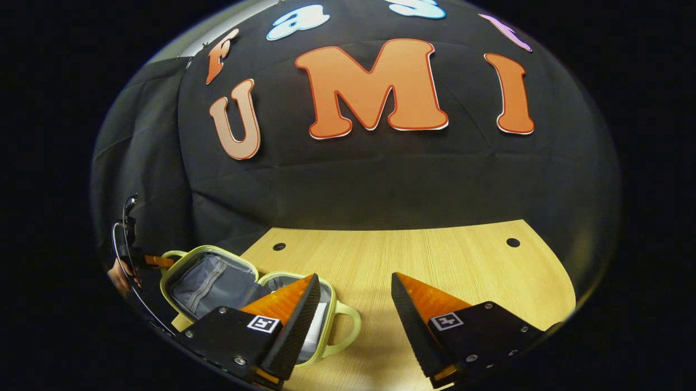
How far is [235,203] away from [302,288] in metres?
0.733

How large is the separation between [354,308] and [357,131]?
1.566 ft

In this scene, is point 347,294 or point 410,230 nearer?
point 347,294

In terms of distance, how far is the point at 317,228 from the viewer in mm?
691

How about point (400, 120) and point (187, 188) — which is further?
point (187, 188)

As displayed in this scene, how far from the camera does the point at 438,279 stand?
375mm

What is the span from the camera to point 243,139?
537 mm

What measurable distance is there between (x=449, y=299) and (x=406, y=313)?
1.21 inches

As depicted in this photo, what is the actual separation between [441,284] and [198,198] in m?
1.084

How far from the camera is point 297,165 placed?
54.0 centimetres

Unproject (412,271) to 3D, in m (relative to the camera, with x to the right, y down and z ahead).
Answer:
(0.169, 0.221, 0.425)

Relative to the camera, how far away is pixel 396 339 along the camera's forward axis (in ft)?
0.799

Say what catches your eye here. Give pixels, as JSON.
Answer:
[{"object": "suitcase", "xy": [215, 277]}]

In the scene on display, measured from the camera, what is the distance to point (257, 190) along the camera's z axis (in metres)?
0.638

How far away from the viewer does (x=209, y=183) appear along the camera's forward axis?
67.5 cm

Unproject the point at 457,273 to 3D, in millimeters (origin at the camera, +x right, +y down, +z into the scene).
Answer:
(282, 218, 372)

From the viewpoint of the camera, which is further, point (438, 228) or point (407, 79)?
point (438, 228)

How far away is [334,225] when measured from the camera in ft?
2.163
